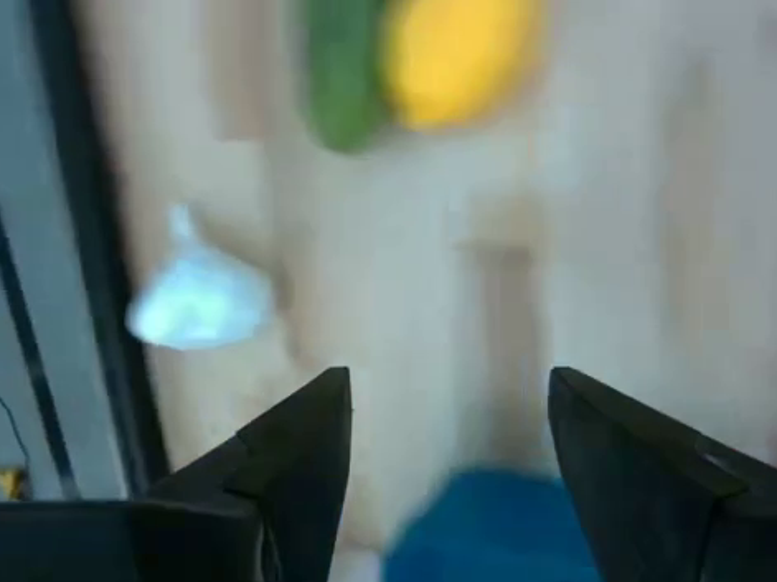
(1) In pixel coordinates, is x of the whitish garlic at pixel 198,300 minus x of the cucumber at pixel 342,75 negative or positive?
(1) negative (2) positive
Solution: 1
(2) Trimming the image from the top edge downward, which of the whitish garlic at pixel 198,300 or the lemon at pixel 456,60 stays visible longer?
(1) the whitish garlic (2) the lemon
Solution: 1
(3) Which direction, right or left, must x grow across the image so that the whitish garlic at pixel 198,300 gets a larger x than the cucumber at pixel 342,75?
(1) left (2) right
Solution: 1
